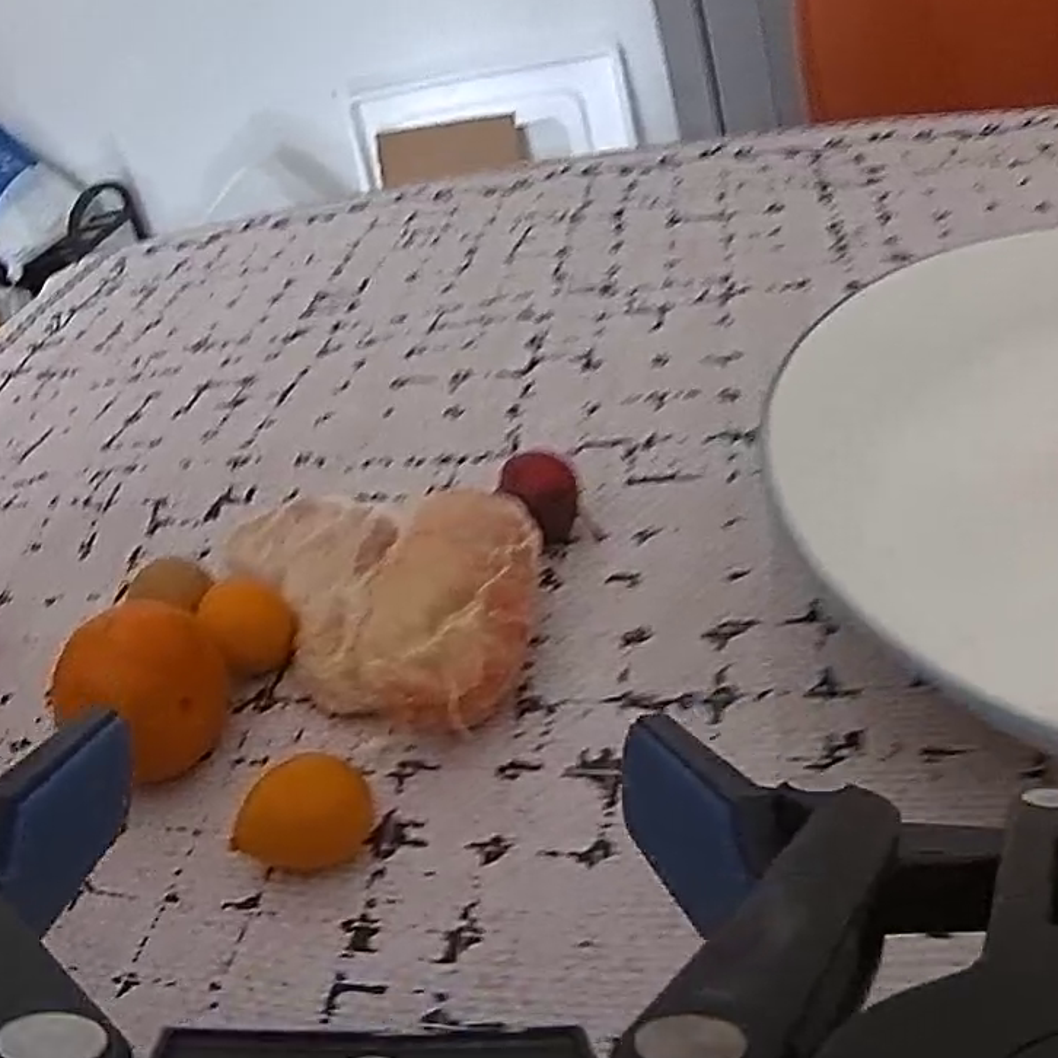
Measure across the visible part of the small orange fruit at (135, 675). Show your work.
Real span ≈ 4.0 cm
Endpoints: (76, 630), (217, 739)
Apparent span = √((217 - 76)² + (739 - 630)²) = 178 px
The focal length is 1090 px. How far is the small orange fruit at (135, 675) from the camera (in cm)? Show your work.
Depth = focal length × real span / apparent span = 1090 × 4.0 / 178 = 24.5 cm
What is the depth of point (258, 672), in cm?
26.3
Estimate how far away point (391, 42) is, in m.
1.713
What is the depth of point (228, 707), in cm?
26.0
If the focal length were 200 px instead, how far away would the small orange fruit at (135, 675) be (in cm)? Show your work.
Depth = focal length × real span / apparent span = 200 × 4.0 / 178 = 4.5 cm
